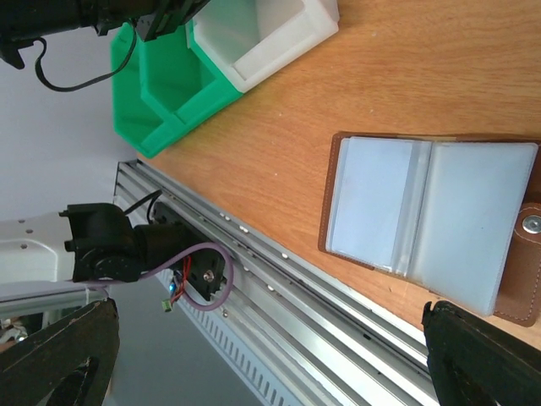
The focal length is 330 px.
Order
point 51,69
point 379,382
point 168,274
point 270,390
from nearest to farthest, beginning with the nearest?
1. point 379,382
2. point 270,390
3. point 168,274
4. point 51,69

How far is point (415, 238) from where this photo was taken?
0.744 ft

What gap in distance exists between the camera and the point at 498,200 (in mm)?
182

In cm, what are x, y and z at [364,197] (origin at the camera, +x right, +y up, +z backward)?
(7.4, 0.2, -25.5)

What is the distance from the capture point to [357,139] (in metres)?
0.26

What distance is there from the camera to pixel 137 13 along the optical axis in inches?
9.44

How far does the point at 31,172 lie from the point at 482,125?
0.69 m

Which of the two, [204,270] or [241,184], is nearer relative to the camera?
[241,184]

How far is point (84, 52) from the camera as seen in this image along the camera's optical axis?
58.4 cm

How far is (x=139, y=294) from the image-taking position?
592mm

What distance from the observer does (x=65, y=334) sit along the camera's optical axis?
0.235ft

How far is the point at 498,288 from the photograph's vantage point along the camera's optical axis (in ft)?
0.57

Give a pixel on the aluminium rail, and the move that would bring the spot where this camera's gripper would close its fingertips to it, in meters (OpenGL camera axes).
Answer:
(279, 279), offset (0.011, -0.047, -0.247)

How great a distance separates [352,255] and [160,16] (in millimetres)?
240

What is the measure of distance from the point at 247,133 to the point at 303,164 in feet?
0.31

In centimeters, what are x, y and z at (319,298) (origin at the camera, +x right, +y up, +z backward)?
(4.8, -9.2, -31.2)

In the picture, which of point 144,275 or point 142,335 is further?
point 142,335

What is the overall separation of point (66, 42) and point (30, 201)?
29.5cm
